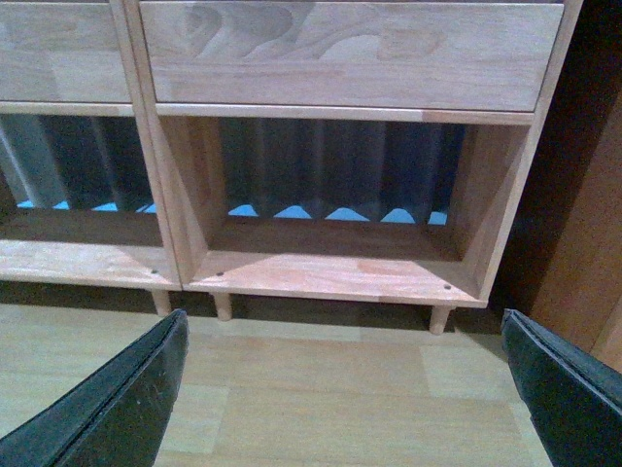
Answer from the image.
**Question:** I'd like the distance from the camera to the spot at pixel (520, 84). Answer in m. Roughly is fine. Tell me briefly.
**Answer:** Roughly 0.51 m.

**Question:** Tell me: the spot at pixel (288, 406) or the spot at pixel (312, 59), which is nearer the camera? Tell me briefly.
**Answer:** Should be the spot at pixel (312, 59).

**Question:** depth of the spot at pixel (514, 133)
Answer in m. Roughly is fine. Tell me briefly.
**Answer:** Estimated at 0.58 m.

**Question:** Guess how far the spot at pixel (284, 90) is from the lens. Answer in m. Roughly is fine. Tell me briefly.
**Answer:** About 0.54 m.

